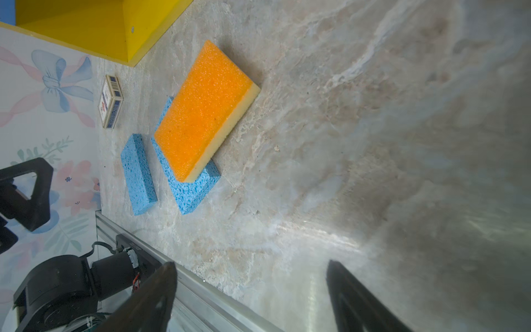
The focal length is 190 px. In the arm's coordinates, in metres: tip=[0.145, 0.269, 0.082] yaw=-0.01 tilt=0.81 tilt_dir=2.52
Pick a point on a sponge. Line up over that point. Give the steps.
Sponge: pixel (142, 196)
Spot straight below the gripper: (305, 230)
Error right in the picture ≈ -0.271 m
Error up in the picture ≈ -0.004 m
Picture right, in the arm's axes = (cos(yaw), sin(yaw)) = (cos(-0.01), sin(-0.01)) = (1.000, -0.010)
Picture up, in the arm's axes = (-sin(yaw), cos(yaw)) = (0.010, 1.000)
Move = error right × picture right + error up × picture up = -0.271 × (1.000, -0.010) + (-0.004) × (0.010, 1.000) = (-0.271, -0.001) m
Target = tip + move = (0.145, 0.269) + (-0.271, -0.001) = (-0.126, 0.268) m
Length of the move = √((-0.271)² + (-0.001)²) = 0.271 m
Lined up to begin with (within 0.02 m)? 0.271 ≥ 0.02, so no
